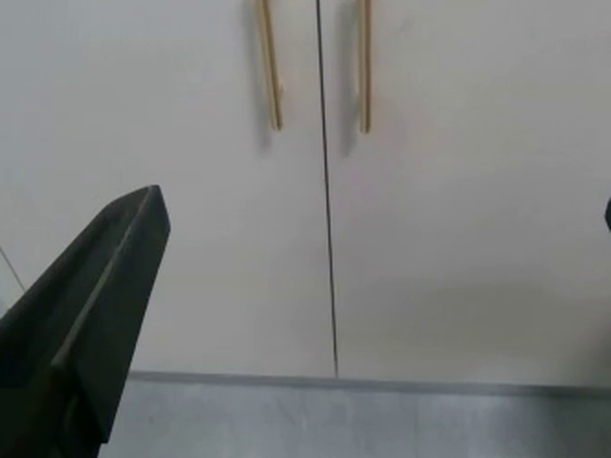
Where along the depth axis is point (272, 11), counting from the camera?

approximately 48.6 cm

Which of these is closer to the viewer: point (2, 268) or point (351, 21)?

point (351, 21)

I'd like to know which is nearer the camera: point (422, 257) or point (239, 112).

point (239, 112)

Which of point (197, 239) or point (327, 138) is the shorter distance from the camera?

point (327, 138)

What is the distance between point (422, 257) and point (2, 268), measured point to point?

approximately 51.0 cm

